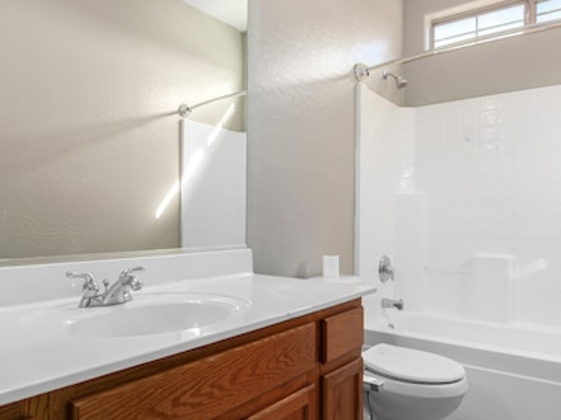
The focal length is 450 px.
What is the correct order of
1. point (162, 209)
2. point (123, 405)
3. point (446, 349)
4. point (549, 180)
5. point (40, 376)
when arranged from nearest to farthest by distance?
point (40, 376)
point (123, 405)
point (162, 209)
point (446, 349)
point (549, 180)

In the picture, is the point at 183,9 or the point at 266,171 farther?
the point at 266,171

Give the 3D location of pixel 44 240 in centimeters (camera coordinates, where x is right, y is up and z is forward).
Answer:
(-64, -8, 117)

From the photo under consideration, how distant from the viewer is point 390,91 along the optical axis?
3149mm

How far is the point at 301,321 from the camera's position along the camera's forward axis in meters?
1.25

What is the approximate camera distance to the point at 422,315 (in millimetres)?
3087

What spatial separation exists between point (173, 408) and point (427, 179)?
2.80 m

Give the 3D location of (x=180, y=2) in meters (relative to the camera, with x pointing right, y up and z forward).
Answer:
(-0.36, 0.74, 1.58)

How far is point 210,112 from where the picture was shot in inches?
66.3

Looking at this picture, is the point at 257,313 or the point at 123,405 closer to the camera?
the point at 123,405

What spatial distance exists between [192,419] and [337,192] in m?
1.73

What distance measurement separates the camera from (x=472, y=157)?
3.11 m

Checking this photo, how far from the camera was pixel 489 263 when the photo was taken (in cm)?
298

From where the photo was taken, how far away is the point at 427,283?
3.20m

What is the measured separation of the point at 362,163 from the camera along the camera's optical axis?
2.66 meters

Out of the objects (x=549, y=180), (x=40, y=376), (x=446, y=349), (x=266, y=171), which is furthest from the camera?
(x=549, y=180)

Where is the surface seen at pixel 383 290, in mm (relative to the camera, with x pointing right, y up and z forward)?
(625, -503, 2853)

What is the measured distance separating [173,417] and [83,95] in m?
0.91

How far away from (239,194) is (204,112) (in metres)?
0.36

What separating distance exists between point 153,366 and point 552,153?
285 centimetres

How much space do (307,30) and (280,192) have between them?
2.64 feet

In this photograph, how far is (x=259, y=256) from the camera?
191cm

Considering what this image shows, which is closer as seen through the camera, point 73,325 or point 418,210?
point 73,325
